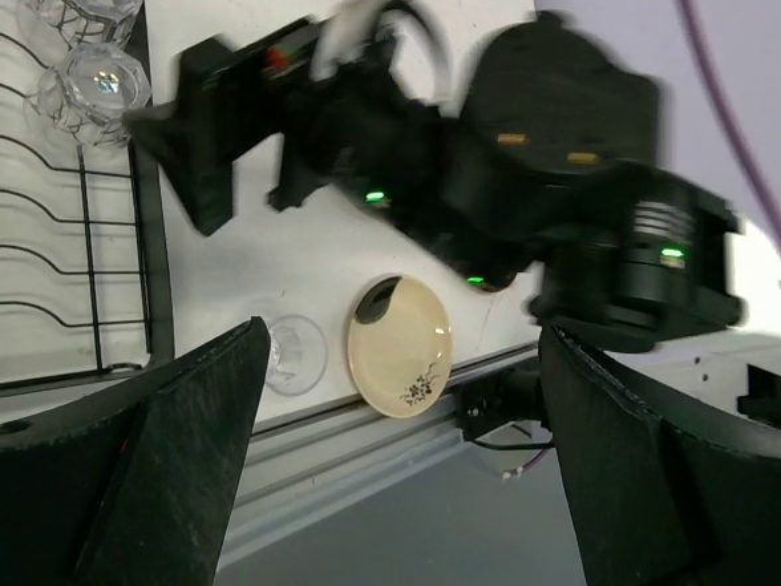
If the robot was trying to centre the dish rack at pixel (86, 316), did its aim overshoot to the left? no
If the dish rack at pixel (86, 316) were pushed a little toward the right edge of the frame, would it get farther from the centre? no
